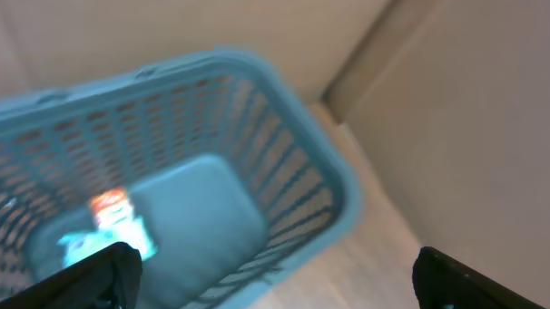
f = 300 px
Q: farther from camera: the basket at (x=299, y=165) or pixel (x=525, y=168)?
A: Pixel (x=525, y=168).
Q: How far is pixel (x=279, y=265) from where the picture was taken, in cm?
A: 29.8 centimetres.
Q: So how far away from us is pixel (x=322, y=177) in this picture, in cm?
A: 40.3 centimetres.
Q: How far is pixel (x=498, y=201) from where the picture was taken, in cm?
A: 55.3 centimetres.
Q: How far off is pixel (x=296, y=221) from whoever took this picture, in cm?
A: 46.3 centimetres.
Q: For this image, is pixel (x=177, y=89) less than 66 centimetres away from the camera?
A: Yes.
